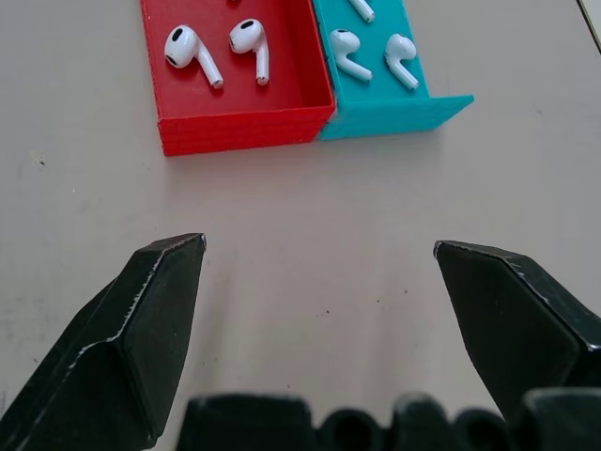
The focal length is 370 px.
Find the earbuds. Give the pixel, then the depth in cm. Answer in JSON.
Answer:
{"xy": [246, 38], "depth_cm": 17.3}

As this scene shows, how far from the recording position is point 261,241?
6.41 inches

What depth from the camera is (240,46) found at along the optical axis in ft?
0.573

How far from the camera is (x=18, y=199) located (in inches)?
5.65

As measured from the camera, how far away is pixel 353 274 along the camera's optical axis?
16.8 centimetres

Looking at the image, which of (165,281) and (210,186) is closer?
(165,281)

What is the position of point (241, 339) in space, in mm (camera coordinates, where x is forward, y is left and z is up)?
(151, 22, -47)

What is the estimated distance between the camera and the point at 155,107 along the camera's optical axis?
0.166 metres

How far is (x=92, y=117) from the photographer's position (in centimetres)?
15.9

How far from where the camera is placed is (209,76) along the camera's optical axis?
0.554ft

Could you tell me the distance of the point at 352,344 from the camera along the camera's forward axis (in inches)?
6.33

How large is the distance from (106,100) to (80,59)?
2.3cm

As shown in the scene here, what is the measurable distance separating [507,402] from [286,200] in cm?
11.7

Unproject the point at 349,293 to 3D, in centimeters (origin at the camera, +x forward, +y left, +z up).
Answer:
(16.6, -2.4, -3.1)

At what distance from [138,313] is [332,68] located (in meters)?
0.136

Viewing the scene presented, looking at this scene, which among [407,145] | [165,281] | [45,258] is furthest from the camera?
[407,145]

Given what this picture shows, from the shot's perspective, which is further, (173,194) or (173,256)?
(173,194)

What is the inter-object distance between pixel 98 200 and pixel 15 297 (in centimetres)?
4.6
